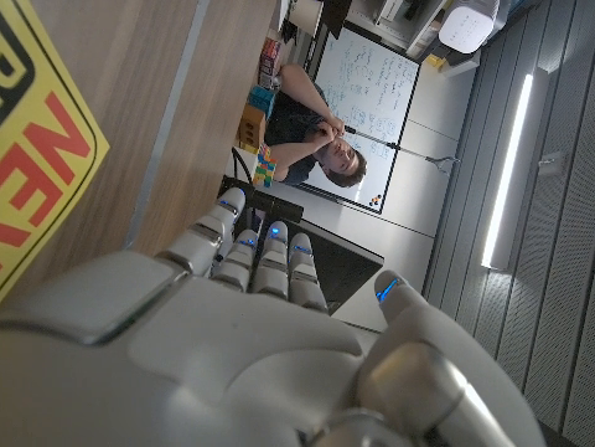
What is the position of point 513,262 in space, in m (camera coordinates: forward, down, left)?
(1.532, 0.218, -1.311)

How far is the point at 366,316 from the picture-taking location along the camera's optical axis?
2.291 meters

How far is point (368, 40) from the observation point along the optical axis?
82.19 inches

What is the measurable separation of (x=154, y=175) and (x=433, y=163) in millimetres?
2411

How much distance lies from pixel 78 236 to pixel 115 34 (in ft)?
0.363

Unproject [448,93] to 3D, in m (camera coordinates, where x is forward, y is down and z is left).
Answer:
(2.256, -1.026, -1.296)

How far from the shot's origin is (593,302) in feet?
3.596

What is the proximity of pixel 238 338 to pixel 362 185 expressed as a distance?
2.106m

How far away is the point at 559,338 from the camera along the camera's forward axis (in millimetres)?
1185

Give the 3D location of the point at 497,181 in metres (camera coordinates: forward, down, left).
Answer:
(1.818, -0.273, -1.422)

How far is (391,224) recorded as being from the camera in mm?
2254

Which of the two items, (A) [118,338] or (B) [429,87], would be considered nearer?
(A) [118,338]

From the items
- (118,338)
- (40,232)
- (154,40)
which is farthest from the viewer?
(154,40)

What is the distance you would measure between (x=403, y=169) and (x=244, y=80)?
2036 mm

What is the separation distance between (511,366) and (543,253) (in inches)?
23.63

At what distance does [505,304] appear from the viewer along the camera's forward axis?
151.9 cm

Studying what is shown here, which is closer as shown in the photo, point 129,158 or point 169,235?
point 129,158

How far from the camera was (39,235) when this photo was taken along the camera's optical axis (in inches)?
5.94

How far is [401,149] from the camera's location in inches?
86.96

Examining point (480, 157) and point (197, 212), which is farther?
point (480, 157)

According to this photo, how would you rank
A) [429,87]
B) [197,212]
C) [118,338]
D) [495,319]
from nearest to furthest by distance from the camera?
[118,338] → [197,212] → [495,319] → [429,87]

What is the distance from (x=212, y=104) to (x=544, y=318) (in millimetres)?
1754

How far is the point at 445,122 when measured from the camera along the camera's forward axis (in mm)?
2257
